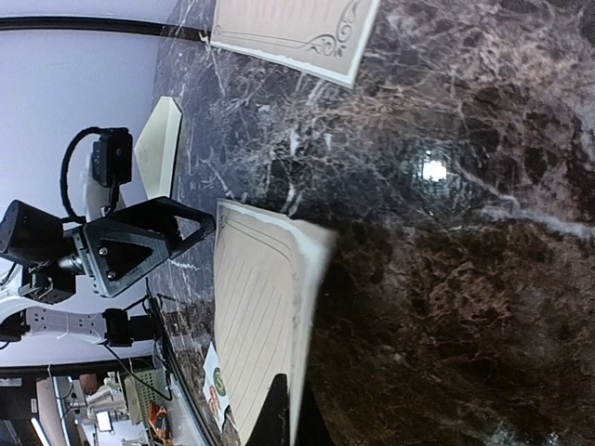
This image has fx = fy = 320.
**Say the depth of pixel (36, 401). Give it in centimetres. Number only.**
74.9

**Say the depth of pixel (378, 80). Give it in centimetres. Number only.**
11.9

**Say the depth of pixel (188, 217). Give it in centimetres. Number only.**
29.3

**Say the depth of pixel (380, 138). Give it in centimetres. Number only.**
12.1

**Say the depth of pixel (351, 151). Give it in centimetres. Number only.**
13.6

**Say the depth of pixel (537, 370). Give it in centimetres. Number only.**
6.7

